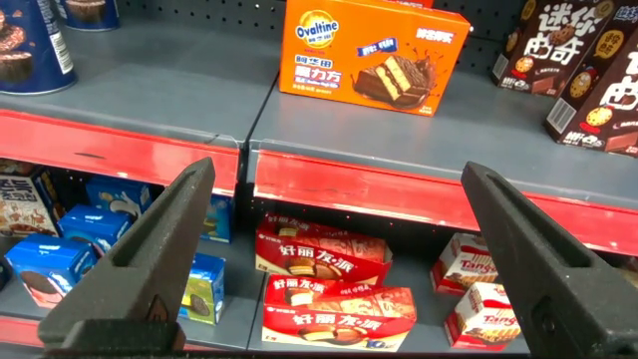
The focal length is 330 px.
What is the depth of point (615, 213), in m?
0.30
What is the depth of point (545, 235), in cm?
8.9
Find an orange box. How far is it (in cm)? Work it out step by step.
Position in the image: (374, 55)
Endpoints: (283, 38), (453, 65)
Size in pixels = sqrt((453 - 283)^2 + (65 - 38)^2) = 172 px
True size: about 17.6 cm
Distance from the camera = focal length * true size / size in pixels = 330 * 17.6 / 172 = 33.8 cm
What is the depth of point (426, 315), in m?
0.64
